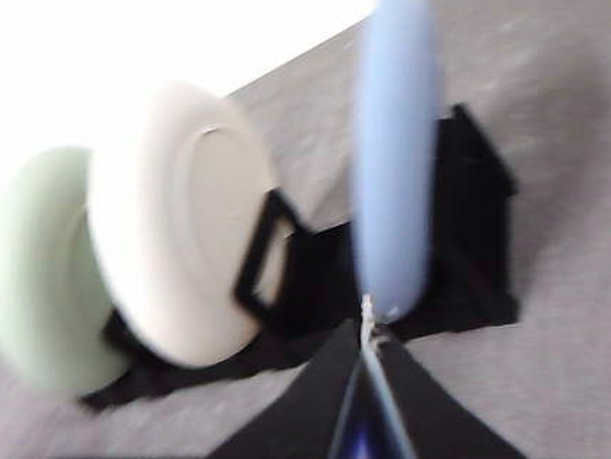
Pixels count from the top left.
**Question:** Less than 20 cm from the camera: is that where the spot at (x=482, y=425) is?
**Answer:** Yes

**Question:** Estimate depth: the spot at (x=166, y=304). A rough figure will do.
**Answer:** 38 cm

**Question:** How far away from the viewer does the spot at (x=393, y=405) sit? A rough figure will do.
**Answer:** 9 cm

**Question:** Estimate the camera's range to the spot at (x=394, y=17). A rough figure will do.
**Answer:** 30 cm

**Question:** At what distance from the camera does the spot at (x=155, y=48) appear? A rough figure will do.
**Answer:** 93 cm

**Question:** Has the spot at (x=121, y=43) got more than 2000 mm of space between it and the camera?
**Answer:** No

